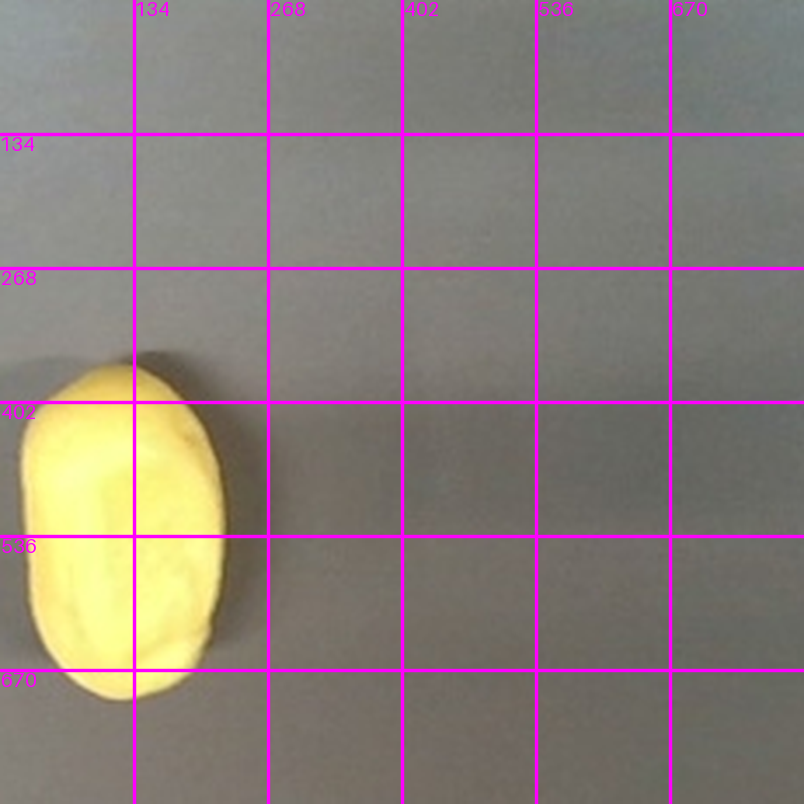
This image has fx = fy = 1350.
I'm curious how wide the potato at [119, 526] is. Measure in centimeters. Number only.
5.2
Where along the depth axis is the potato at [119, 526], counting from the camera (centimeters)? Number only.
33.8
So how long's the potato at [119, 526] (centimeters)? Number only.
8.9
